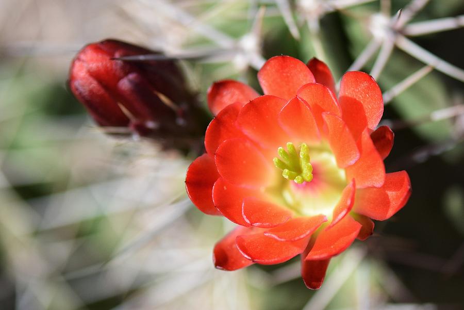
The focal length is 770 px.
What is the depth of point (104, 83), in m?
0.168
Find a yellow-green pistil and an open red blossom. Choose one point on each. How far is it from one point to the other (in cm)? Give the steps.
Yellow-green pistil: pixel (295, 163), depth ≈ 15.6 cm
Open red blossom: pixel (295, 165), depth ≈ 15.7 cm
Difference across the image ≈ 0.1 cm
Depth difference = 15.7 − 15.6 = 0.1 cm
Straight-line distance = √(difference across the image² + depth difference²) = √(0.1² + 0.1²) = 0.1 cm
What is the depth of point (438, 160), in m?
0.194
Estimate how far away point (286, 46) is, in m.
0.187
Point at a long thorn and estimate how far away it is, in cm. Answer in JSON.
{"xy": [406, 83], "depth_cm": 17.7}
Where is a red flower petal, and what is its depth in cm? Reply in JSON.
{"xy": [269, 248], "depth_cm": 14.2}
